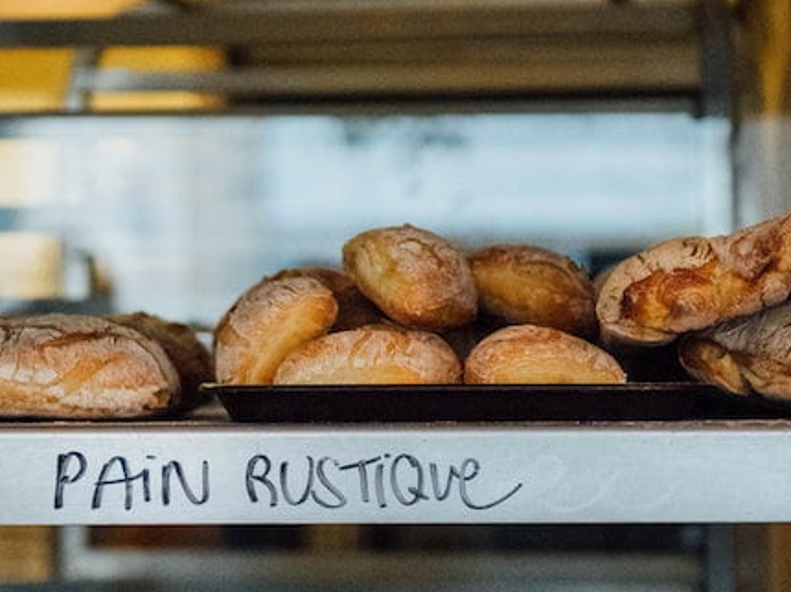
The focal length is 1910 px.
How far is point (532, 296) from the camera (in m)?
1.411
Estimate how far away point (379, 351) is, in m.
1.279
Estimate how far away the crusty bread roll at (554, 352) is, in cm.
125.2
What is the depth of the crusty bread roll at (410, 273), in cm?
136.5
